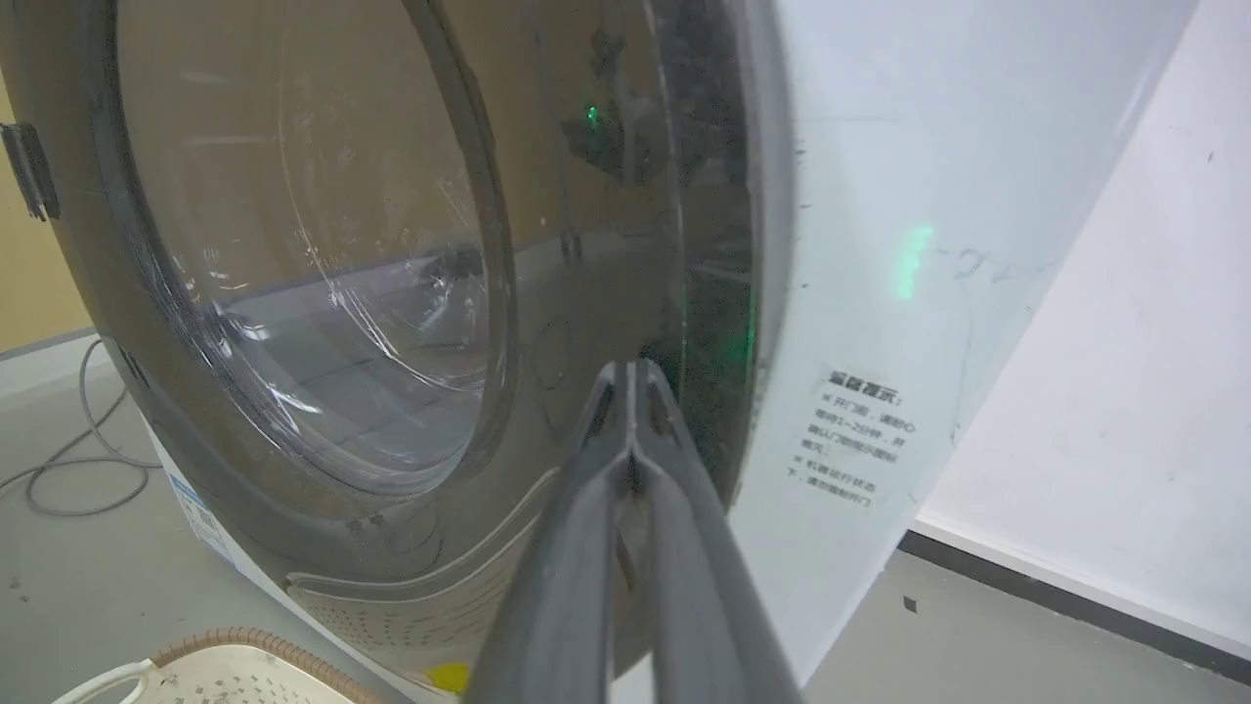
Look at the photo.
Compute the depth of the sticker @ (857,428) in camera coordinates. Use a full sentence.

The sticker @ (857,428) sits 15.7 cm from the camera.

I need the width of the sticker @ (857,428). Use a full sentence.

The sticker @ (857,428) has a width of 3.1 cm.

